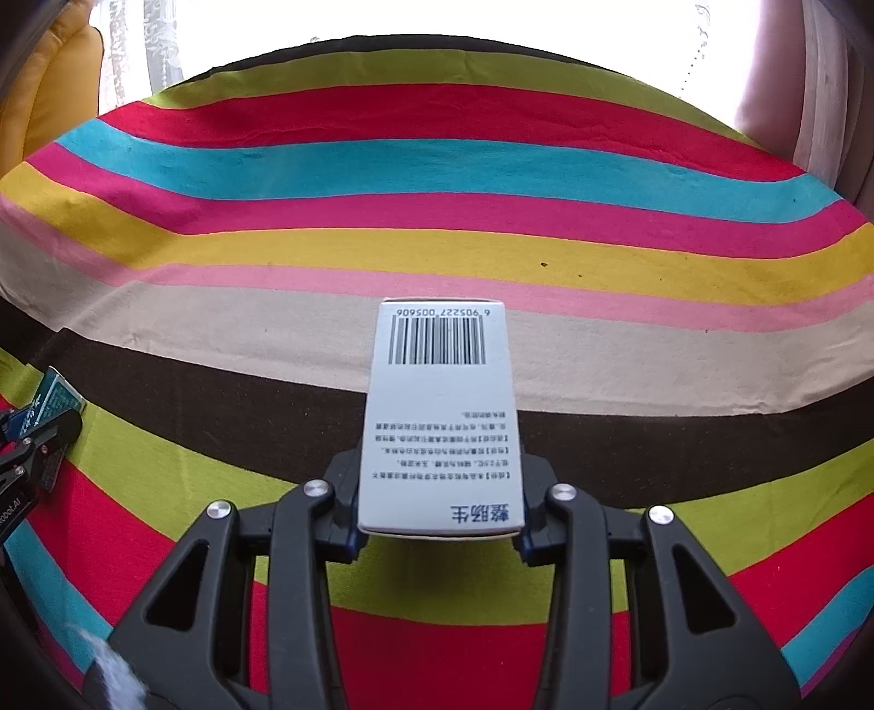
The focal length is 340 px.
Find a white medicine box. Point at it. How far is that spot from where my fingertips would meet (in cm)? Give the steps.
Where the fingertips would meet: pixel (444, 436), depth ≈ 12.9 cm
White medicine box: pixel (443, 421), depth ≈ 8.3 cm
Forward = object depth − fingertip depth = 8.3 − 12.9 = -4.6 cm
Right of the fingertips ≈ -0.1 cm
Down from the fingertips ≈ -1.7 cm
Total distance = √(forward² + right² + down²) = √((-4.6)² + (-0.1)² + (-1.7)²) = 4.9 cm
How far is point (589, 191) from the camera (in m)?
0.229
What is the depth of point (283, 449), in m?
0.125
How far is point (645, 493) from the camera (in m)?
0.115
